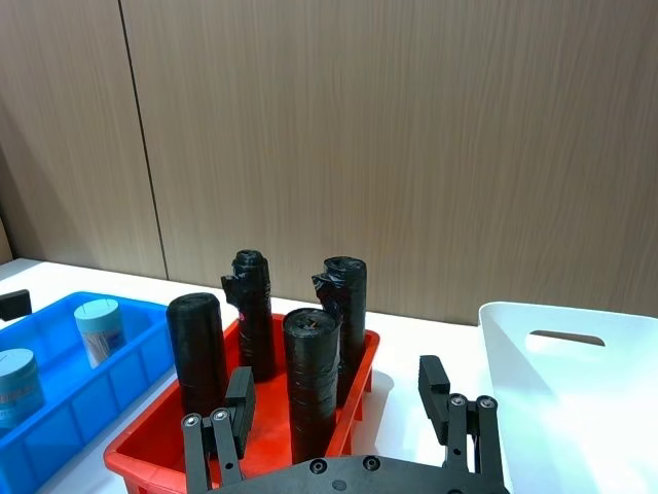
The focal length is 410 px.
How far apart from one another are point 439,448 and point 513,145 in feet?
1.21

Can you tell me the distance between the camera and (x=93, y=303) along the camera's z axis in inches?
20.09

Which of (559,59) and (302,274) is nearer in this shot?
(559,59)

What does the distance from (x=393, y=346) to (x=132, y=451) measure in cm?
35.1

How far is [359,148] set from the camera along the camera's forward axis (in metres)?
0.57

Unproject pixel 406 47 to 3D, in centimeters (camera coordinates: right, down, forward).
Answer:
(10.0, -25.2, 50.8)

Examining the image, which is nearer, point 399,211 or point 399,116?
point 399,116

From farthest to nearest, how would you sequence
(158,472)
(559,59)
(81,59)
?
(81,59) → (559,59) → (158,472)

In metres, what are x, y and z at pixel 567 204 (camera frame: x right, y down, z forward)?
(0.308, -0.055, 0.515)

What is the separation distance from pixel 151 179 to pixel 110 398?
397mm

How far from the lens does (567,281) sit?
0.55 meters

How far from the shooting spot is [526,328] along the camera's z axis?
44.1 centimetres

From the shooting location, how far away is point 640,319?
41.1 centimetres

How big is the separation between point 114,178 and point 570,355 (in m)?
0.75

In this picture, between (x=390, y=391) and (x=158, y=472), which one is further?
(x=390, y=391)

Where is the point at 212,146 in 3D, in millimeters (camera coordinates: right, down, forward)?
(-183, -161, 643)

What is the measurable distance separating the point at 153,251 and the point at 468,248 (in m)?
0.56

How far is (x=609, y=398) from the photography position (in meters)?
0.44

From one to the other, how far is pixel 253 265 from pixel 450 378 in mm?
283

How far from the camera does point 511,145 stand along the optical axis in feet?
1.68

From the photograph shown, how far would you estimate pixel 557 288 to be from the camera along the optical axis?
55.6 centimetres

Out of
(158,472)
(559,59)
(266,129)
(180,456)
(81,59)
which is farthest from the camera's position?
(81,59)

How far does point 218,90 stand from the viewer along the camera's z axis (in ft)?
1.99
